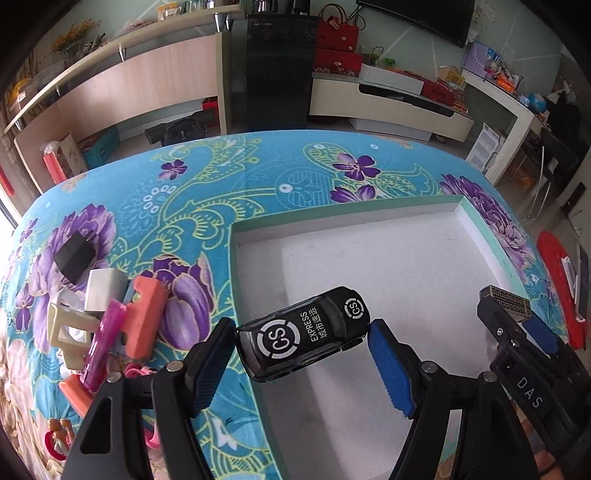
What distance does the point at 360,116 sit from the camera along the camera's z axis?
109.6 centimetres

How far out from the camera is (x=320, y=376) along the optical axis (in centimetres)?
14.5

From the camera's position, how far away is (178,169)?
248 mm

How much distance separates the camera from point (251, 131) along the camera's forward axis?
3.461ft

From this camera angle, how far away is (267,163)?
0.263 meters

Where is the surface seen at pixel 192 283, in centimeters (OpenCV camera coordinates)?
(-9.2, 2.0, 18.0)

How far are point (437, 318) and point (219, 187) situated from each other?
0.856 ft

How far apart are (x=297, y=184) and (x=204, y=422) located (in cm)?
24.7

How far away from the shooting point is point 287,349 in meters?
0.093

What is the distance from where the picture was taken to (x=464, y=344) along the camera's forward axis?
159 mm

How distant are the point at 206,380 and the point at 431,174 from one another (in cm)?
37.1

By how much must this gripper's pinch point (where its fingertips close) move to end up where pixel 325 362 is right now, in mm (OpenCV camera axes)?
(19, 39, 20)

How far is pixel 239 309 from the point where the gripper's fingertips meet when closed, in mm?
47

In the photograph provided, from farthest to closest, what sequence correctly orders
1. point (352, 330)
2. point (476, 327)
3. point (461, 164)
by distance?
point (461, 164) > point (476, 327) > point (352, 330)

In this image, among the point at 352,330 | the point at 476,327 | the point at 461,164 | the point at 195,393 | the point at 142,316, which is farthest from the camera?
the point at 461,164

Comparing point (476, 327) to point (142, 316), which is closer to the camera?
point (142, 316)

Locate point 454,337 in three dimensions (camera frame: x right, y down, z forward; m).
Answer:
(0.141, 0.070, 0.163)

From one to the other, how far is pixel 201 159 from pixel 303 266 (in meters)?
0.203

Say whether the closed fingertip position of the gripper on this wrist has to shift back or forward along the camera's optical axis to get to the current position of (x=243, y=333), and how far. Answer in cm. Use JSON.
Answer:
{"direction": "back", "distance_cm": 3.3}

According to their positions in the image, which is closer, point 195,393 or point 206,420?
point 195,393

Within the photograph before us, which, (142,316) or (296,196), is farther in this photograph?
(296,196)

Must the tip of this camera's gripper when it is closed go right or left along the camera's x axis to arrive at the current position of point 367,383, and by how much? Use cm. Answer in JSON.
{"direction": "right", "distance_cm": 4.9}

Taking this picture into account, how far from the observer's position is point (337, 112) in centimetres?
106.2

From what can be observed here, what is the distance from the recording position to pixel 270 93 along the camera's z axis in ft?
2.930

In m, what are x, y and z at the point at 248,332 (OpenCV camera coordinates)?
(-0.023, 0.032, 0.096)

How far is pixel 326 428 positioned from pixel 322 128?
139.2cm

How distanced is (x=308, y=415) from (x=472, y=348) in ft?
0.528
